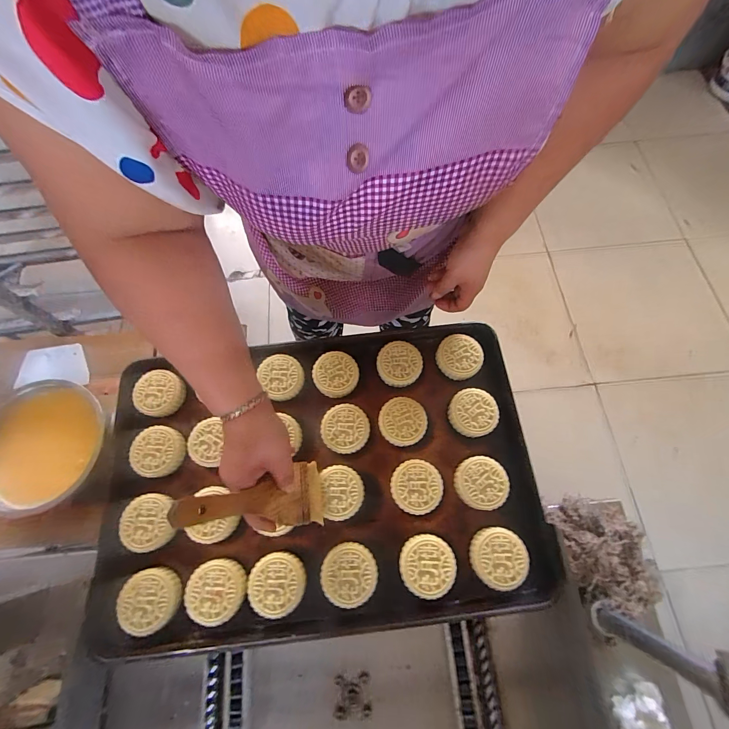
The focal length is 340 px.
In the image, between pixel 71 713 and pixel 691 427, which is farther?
pixel 691 427

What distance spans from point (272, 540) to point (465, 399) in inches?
13.60

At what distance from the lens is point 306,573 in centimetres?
45.3

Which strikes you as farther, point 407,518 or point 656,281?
point 656,281

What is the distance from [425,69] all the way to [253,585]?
54.6cm

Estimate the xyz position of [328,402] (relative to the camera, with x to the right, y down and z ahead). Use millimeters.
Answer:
(-57, 61, 543)

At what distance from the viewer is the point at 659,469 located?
1.125m

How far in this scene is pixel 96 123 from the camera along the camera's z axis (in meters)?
0.182

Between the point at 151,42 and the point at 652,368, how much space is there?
5.627 ft

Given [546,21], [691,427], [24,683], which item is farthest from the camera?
[691,427]

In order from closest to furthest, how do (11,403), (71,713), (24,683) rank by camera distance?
(71,713) < (24,683) < (11,403)

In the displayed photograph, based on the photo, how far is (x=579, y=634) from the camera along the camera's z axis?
16.40 inches

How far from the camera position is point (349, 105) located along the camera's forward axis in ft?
0.659

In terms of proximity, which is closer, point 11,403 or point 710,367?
point 11,403

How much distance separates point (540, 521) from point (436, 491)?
0.476 feet

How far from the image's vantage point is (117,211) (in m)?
0.272

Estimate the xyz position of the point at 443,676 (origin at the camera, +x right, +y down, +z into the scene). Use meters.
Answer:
(0.102, 0.400, 0.435)

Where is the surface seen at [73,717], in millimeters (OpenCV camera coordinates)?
(-344, 417, 401)

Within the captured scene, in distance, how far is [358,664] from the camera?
450 millimetres

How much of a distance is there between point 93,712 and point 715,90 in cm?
310.8

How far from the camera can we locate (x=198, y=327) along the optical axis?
1.112 ft

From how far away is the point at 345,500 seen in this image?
0.472m

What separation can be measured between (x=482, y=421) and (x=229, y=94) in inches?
18.44
